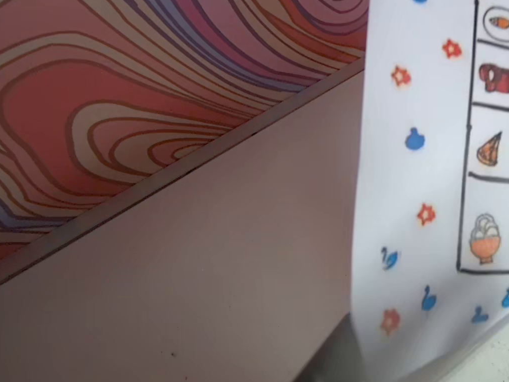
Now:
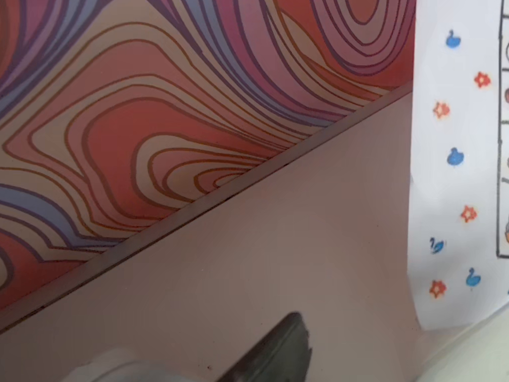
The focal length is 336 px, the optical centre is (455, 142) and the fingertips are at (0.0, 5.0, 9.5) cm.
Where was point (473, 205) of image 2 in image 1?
[432, 203]
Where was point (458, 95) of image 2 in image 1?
[421, 62]
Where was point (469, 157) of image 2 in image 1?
[431, 142]
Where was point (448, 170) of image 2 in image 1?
[405, 155]
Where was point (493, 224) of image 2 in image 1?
[455, 228]
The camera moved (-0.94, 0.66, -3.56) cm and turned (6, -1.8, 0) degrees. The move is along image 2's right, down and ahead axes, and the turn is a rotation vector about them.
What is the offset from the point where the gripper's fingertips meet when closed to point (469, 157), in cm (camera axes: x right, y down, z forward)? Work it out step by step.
Same point in image 1: (431, 142)
Lens distortion: small
With the camera's turn undone = (431, 142) rotated by (-6, 1.8, 0) degrees = (441, 177)
Disparity in x = 441 − 469 = -28 px
Pixels from centre = 441 − 455 = -14 px
Depth = (focal length × move right − pixels from centre × move ahead) ÷ disparity = (336 × (-0.94) − (-14) × (-3.56)) ÷ (-28) = (-315.84 − 49.84) ÷ (-28) = -365.68 ÷ (-28) = 13.1 cm
Right of the camera = (x − centre x) × depth ÷ focal length = (469 − 455) × 13.1 ÷ 336 = 0.5 cm
Down from the camera = (y − centre y) × depth ÷ focal length = (157 − 142) × 13.1 ÷ 336 = 0.6 cm
From the fingertips = (right, down, depth) − fingertips = (0.5, 0.6, 13.1) − (0.0, 5.0, 9.5) = (0.5, -4.4, 3.6) cm
Is that point where the fingertips would close? no
